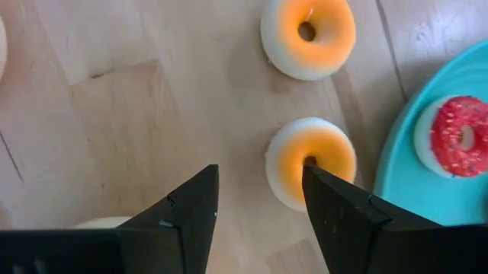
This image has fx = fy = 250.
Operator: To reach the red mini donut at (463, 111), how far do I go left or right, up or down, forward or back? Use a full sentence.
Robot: The hand-frame displacement from the fingertips to the red mini donut at (463, 111) is 11.5cm right, 2.0cm up and 4.0cm forward.
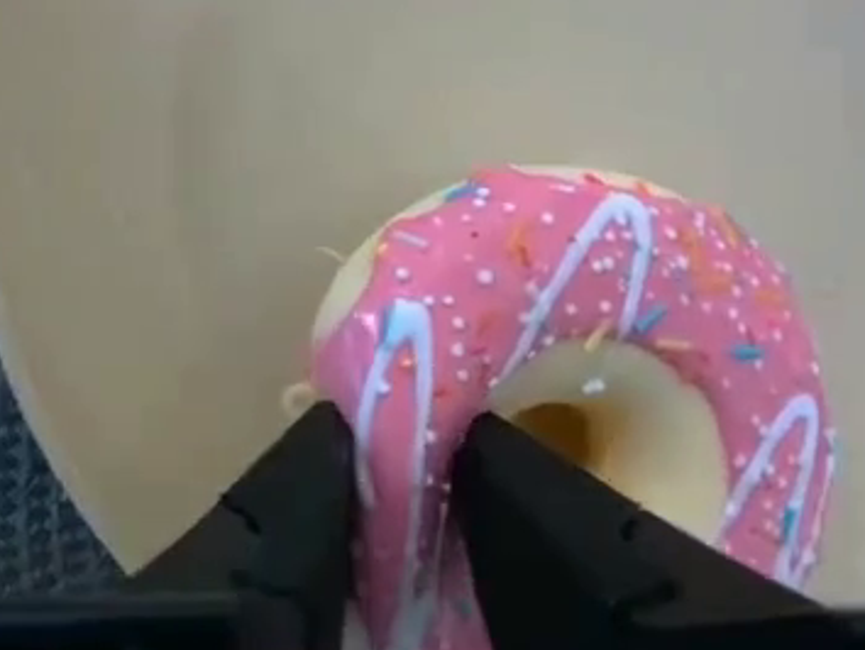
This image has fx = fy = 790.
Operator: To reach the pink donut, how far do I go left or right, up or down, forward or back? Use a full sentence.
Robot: The hand-frame displacement from the fingertips to the pink donut is 1.8cm right, 2.7cm up and 0.0cm back.
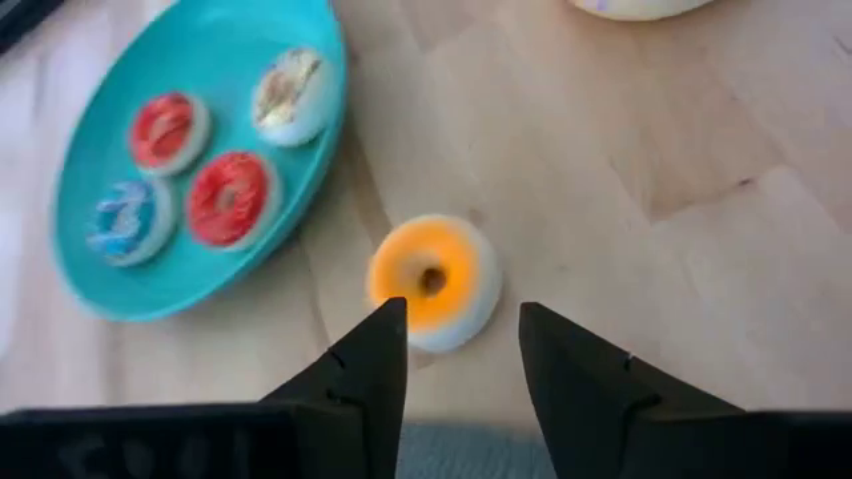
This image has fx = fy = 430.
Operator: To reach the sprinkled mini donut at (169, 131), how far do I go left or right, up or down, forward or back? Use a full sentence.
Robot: The hand-frame displacement from the fingertips to the sprinkled mini donut at (169, 131) is 15.5cm left, 3.3cm up and 14.7cm forward.
